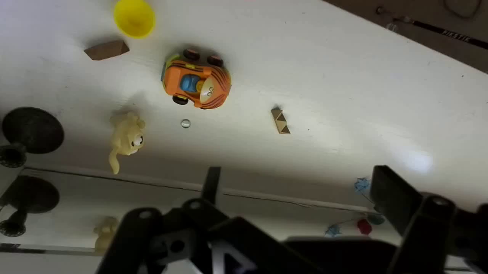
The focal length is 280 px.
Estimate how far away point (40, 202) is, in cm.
57.0
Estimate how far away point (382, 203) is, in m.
0.148
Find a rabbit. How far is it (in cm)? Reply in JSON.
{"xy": [128, 133], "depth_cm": 47.7}
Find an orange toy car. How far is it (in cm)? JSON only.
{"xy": [196, 82], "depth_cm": 52.6}
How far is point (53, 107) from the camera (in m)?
0.504
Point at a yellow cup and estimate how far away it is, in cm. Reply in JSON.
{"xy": [134, 18], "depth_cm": 47.6}
